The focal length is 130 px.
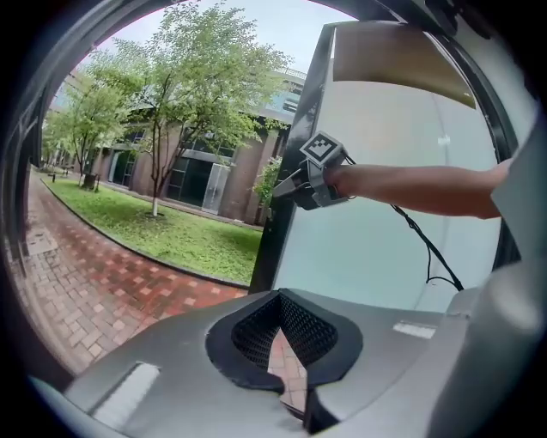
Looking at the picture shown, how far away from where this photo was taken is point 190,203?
20.521 feet

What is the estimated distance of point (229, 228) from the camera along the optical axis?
427.9 centimetres

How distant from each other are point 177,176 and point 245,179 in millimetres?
3847

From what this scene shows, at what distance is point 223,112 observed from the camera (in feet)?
6.524

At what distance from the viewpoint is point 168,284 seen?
113.4 centimetres

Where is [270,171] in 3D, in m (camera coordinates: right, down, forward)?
(-0.063, -1.155, 3.023)

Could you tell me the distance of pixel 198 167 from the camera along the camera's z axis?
6.032 metres

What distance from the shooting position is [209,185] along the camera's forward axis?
6242mm

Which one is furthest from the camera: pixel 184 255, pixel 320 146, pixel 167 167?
pixel 167 167

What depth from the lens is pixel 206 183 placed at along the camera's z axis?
620.6cm

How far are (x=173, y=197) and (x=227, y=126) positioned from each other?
19.061 ft

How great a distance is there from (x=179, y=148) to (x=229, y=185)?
321.6 cm

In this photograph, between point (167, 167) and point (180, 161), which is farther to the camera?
point (180, 161)

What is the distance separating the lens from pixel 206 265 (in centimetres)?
175.6

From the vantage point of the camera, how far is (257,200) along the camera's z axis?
20.539 ft

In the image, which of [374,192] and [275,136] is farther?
[275,136]

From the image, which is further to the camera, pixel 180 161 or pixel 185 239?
pixel 180 161

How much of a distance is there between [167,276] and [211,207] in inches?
222.77

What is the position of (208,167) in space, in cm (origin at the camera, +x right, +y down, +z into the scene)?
(-339.8, -271.3, 608.6)

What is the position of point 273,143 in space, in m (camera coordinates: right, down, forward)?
(-0.004, -3.747, 5.921)

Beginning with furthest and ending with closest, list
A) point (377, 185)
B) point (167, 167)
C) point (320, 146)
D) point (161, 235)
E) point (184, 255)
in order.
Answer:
point (167, 167)
point (161, 235)
point (184, 255)
point (320, 146)
point (377, 185)

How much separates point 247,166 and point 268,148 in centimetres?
136.4

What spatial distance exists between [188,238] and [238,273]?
1.506 meters
